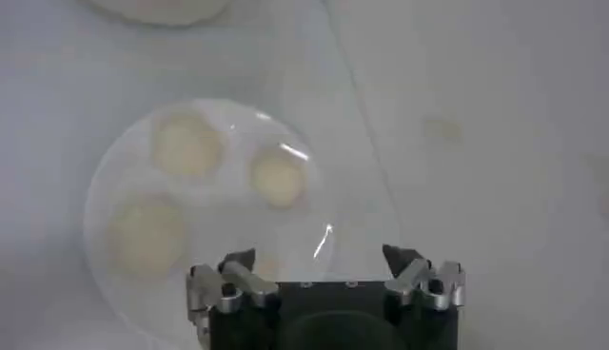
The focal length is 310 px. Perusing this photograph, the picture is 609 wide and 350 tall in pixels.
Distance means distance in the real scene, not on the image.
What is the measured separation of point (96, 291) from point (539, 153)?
539mm

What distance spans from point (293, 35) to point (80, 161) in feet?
1.333

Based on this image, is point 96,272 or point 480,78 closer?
point 96,272

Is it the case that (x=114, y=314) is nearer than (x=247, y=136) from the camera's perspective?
Yes

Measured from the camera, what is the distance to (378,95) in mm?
578

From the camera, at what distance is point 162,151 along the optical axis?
14.98 inches

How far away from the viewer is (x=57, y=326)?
11.67 inches

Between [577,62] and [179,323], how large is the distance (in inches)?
21.02

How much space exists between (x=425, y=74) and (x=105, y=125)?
18.22 inches

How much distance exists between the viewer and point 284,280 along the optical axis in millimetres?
419

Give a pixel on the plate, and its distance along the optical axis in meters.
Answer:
[224, 214], 0.407 meters

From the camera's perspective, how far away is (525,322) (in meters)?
0.434

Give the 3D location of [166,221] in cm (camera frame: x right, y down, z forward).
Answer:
(-16.7, 5.0, 36.8)

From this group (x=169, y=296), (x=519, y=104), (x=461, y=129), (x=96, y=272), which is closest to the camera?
(x=96, y=272)

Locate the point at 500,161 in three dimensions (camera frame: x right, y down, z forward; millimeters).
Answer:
(268, -25, 427)

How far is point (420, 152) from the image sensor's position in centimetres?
52.6

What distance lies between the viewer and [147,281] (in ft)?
1.115

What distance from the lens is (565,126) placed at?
36.3 centimetres
